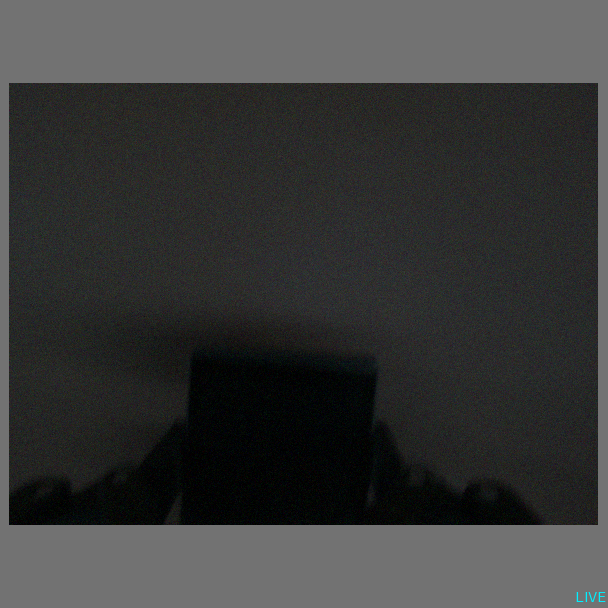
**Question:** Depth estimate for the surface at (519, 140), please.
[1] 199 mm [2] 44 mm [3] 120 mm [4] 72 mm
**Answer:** 1

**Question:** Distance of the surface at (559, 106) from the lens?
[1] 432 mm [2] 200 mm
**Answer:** 2

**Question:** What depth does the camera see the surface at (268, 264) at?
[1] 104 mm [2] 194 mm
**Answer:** 2

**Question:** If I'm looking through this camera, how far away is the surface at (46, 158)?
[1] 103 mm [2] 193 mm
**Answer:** 2

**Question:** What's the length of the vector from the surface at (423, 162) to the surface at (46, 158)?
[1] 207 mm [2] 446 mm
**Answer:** 1

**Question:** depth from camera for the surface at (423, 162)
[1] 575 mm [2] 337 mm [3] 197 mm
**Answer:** 3

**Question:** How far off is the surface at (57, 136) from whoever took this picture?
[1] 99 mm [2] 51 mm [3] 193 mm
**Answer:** 3

